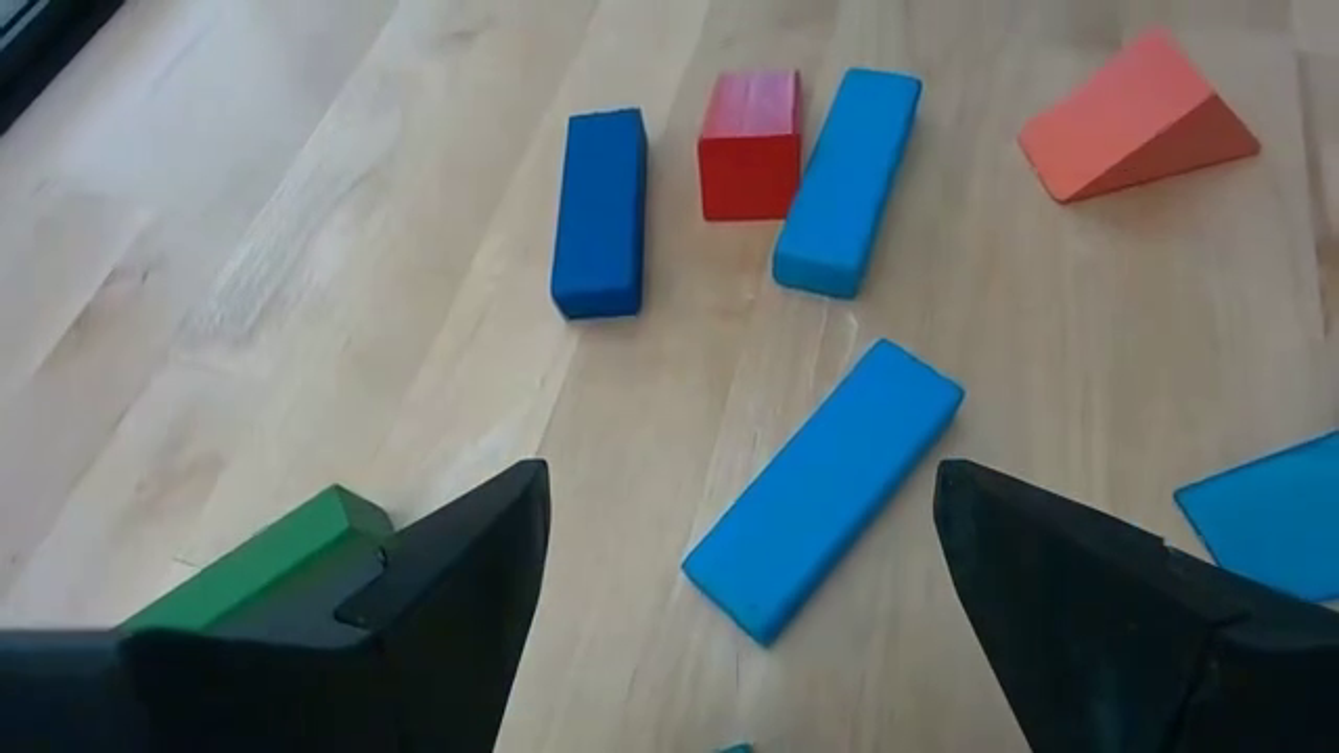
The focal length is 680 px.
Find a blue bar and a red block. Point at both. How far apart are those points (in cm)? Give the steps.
Blue bar: pixel (601, 206), depth ≈ 20.4 cm
Red block: pixel (750, 124), depth ≈ 19.6 cm
Gap across the image ≈ 4.9 cm
Depth gap = 20.4 - 19.6 = 0.8 cm
Straight-line distance = √(gap across the image² + depth gap²) = √(4.9² + 0.8²) = 5.0 cm
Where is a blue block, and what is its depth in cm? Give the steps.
Position in the image: (787, 530)
Edge pixels: (722, 608), (922, 363)
Span in pixels = √((922 - 722)² + (608 - 363)²) = 316 px
Physical span ≈ 7.5 cm
Distance from the camera = focal length · physical span / span in pixels = 680 · 7.5 / 316 = 16.1 cm
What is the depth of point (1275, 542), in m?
0.142
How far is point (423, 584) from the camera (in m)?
0.067
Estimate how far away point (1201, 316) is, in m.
0.173
